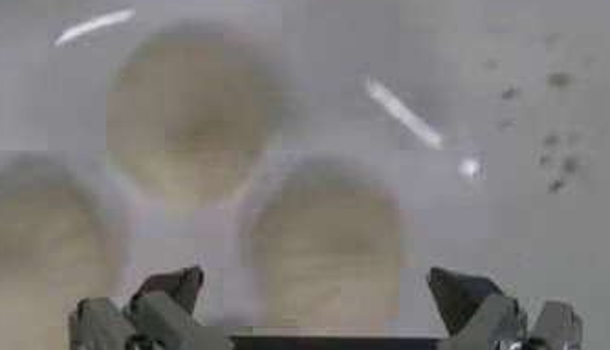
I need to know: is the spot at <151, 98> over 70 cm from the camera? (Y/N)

N

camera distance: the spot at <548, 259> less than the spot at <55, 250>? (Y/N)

N

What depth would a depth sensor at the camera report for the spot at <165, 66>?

About 30.4 cm from the camera.

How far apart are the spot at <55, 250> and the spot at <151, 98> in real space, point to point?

~8.5 cm

